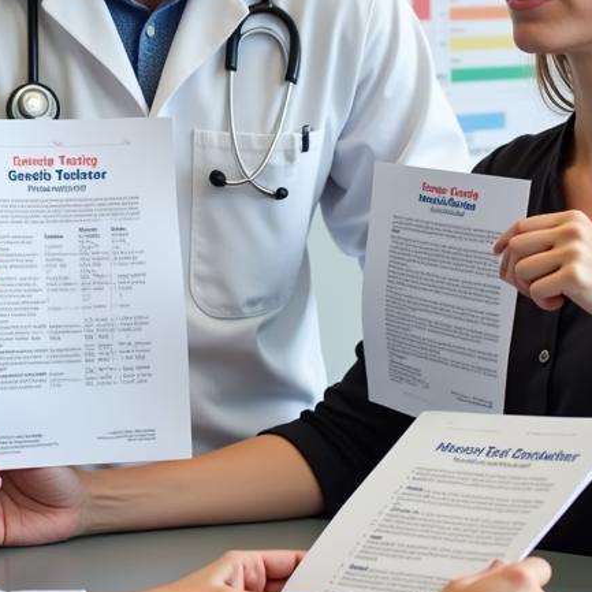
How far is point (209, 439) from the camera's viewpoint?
6.75 ft

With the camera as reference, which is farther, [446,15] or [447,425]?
[446,15]

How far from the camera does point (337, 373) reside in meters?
3.07

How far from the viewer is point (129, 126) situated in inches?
62.9

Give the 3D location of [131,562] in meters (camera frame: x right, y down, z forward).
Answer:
(-0.16, 0.27, 1.57)

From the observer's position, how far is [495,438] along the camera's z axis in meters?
1.38

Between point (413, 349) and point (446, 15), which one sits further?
point (446, 15)

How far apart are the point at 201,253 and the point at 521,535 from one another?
86cm

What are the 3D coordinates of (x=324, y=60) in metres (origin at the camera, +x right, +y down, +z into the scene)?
(0.04, -0.31, 2.07)

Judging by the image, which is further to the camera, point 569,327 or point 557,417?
point 569,327

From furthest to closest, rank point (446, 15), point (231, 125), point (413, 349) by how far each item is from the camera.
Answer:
point (446, 15) > point (231, 125) > point (413, 349)

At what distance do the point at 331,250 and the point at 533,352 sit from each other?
1335 mm

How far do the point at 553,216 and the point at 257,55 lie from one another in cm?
71

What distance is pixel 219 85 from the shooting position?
6.63 ft

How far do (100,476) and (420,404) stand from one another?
1.15 ft

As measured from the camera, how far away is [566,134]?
73.1 inches

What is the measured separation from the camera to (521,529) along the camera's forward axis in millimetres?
1252

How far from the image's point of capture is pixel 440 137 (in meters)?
2.16

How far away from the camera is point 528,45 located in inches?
68.6

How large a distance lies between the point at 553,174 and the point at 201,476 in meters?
0.53

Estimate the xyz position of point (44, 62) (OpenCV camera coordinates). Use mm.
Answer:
(-322, -299, 1971)

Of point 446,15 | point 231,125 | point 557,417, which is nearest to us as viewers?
point 557,417

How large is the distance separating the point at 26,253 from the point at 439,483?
48 cm
